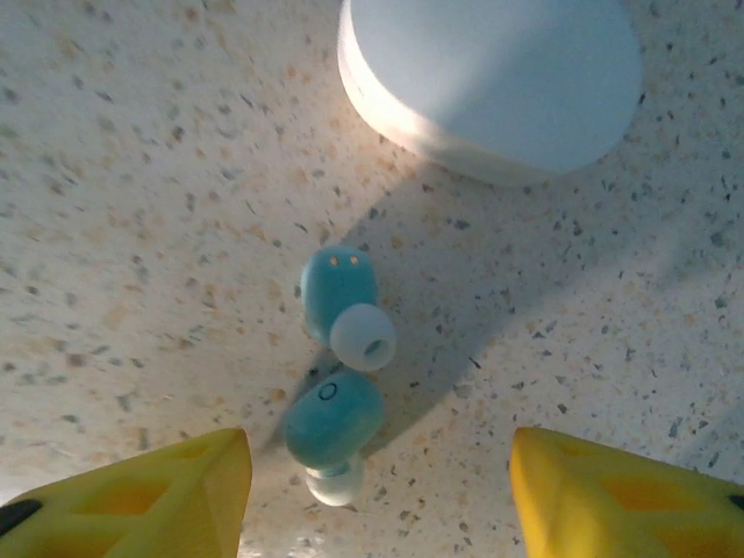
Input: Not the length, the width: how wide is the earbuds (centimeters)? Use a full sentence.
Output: The span of the earbuds from edge to edge is 1.5 centimeters.
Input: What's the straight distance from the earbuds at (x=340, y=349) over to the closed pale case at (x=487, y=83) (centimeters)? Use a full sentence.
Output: The vector from the earbuds to the closed pale case has a length of 5.4 centimeters.
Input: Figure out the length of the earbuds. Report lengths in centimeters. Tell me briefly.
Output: The longest side of the earbuds is approximately 2.5 centimeters.
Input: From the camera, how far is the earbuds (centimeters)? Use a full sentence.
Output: In this image, the depth of the earbuds is roughly 8.4 centimeters.
